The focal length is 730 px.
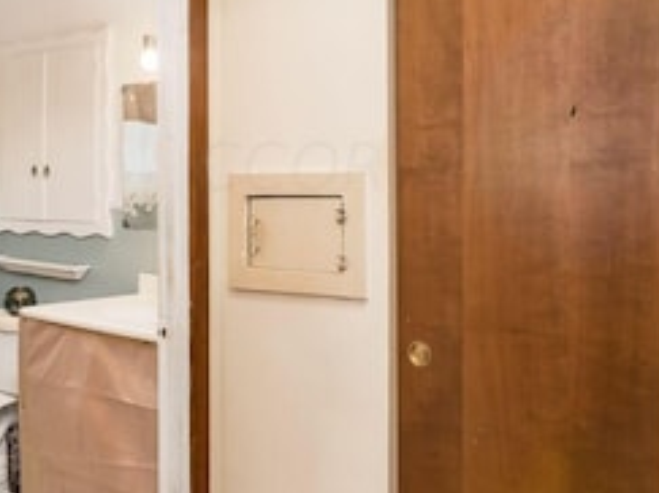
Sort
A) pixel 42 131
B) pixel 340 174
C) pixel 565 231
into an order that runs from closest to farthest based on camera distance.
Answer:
pixel 565 231 < pixel 340 174 < pixel 42 131

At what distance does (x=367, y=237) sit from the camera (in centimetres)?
179

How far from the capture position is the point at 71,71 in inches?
135

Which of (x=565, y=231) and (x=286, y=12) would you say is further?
(x=286, y=12)

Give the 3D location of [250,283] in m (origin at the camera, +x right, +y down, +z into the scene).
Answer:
(-0.20, 0.09, 1.98)

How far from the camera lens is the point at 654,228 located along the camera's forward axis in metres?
1.43

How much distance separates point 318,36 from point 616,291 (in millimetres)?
938

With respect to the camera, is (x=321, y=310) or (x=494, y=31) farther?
(x=321, y=310)

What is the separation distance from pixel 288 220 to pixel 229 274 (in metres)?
0.26

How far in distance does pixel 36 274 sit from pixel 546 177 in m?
2.92

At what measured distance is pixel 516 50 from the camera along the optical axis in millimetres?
1544

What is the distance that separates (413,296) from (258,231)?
0.47 meters

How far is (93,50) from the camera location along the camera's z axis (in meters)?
3.33

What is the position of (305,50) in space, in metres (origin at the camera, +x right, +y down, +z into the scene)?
(-0.06, -0.51, 1.83)

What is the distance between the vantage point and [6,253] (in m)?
3.88

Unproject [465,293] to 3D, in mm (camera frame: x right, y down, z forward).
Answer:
(315, 100, 1672)

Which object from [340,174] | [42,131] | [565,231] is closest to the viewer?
[565,231]

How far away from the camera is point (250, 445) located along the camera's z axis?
2.06 meters

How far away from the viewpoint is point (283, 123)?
1893 mm

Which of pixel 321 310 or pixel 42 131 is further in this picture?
pixel 42 131

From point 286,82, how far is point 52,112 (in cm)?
206

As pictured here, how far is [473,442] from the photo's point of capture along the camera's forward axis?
1.70 metres

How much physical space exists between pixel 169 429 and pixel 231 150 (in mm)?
772
